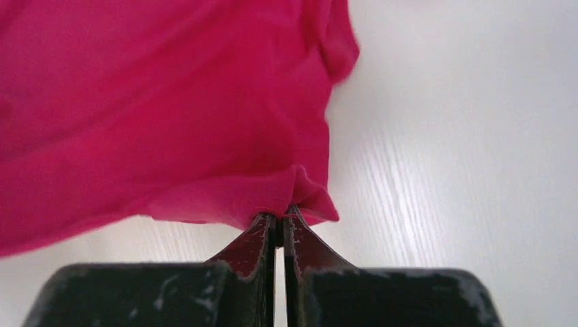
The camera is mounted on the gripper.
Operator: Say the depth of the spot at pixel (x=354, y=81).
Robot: Roughly 27.3 centimetres.
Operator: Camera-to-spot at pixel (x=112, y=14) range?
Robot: Roughly 28.6 centimetres.
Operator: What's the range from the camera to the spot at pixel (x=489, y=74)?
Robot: Roughly 26.1 centimetres.
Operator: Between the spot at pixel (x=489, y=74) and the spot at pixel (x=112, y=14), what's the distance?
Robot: Roughly 36.1 centimetres.
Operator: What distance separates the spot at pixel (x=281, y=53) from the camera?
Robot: Roughly 26.8 centimetres.
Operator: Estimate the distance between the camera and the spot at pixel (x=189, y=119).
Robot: Roughly 27.8 centimetres.
